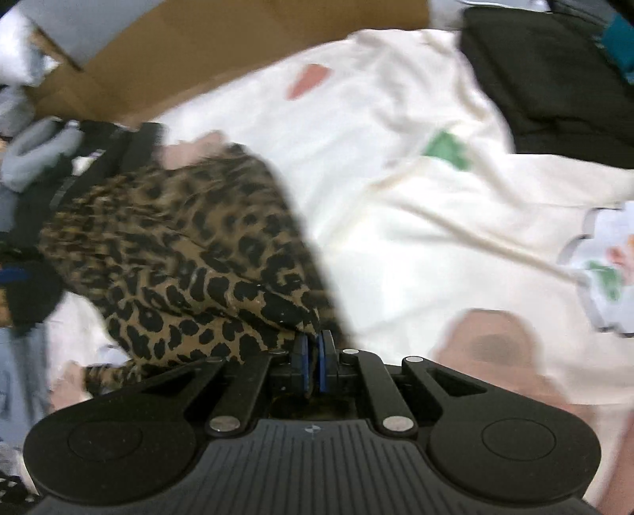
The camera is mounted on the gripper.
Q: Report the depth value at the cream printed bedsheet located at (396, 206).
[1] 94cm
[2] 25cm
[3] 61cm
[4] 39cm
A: 2
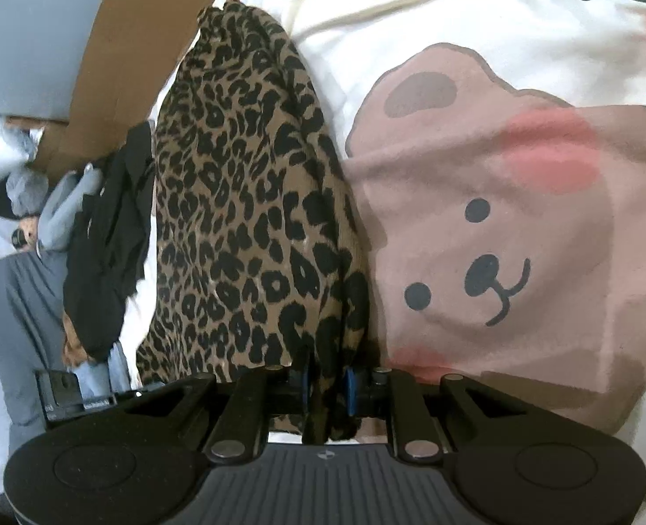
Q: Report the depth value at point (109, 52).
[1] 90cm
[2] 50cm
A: 2
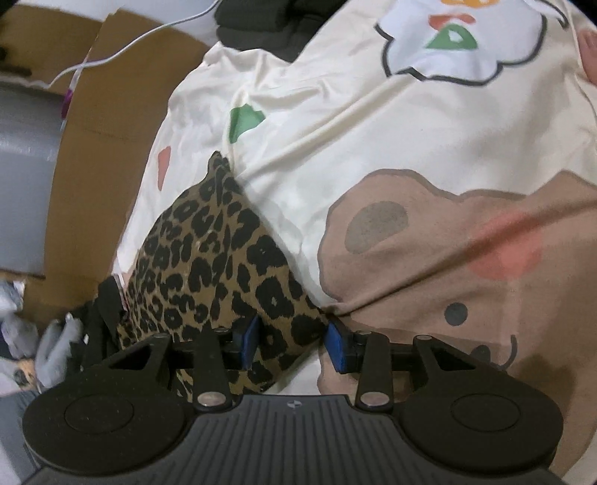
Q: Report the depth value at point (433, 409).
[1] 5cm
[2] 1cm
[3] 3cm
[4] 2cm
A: 1
